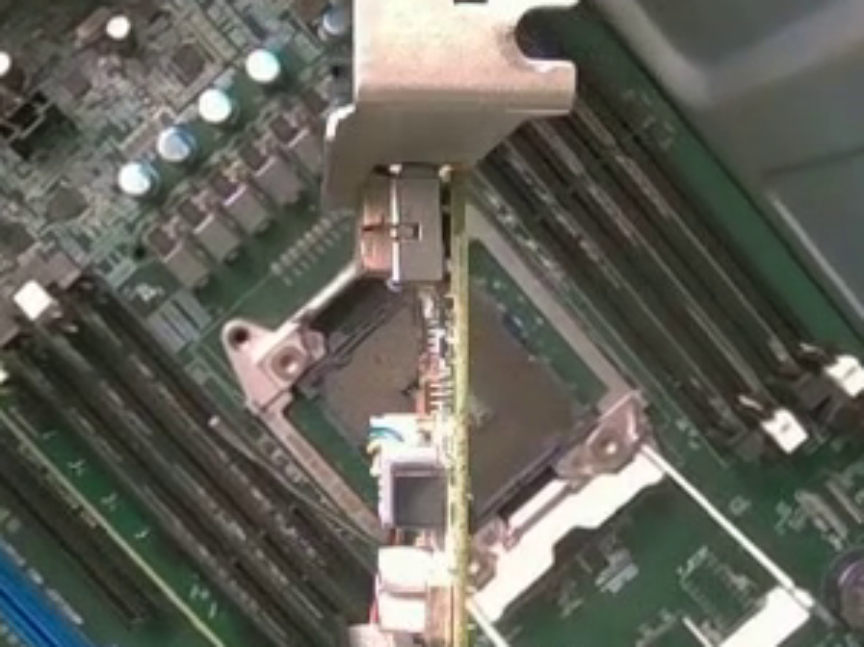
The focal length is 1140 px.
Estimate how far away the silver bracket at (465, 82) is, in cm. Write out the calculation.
True size ≈ 2.4 cm
Opposite edges: (353, 82), (576, 82)
Size in the image = 576 − 353 = 223 px
Distance from the camera = focal length × true size ÷ size in the image = 1140 × 2.4 ÷ 223 = 12.3 cm
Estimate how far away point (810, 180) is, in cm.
25.7
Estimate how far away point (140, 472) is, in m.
0.289
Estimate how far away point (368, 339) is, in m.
0.287
